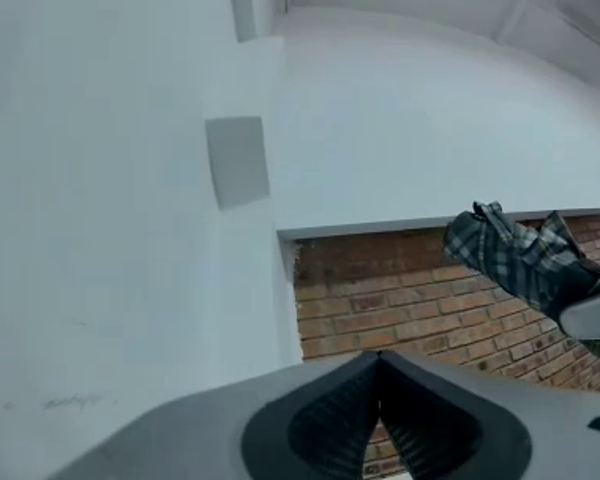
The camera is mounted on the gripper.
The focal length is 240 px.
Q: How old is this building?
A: The photo doesn't show how old the building is.
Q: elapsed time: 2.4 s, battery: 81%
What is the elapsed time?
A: 2.4 s
Q: How far is point 174,183 away from the point near 526,258 in centimetres? Leave out the unit.
A: 57.3
Q: the depth at point 305,337 in centimetres? Leave out the unit.
A: 73.4
Q: Give me the depth of point 562,68. Report lengths in centimetres. Leave out the unit.
A: 115.6
Q: Compare point 209,111 with the point near 526,258: which one is closer to the camera?
A: point near 526,258
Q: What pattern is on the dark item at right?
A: It has a plaid pattern of light lines on dark fabric.
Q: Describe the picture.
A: Above a gripper with dark jaws, white walls frame an opening onto a brown brick wall, with a bunched dark plaid item at the right.
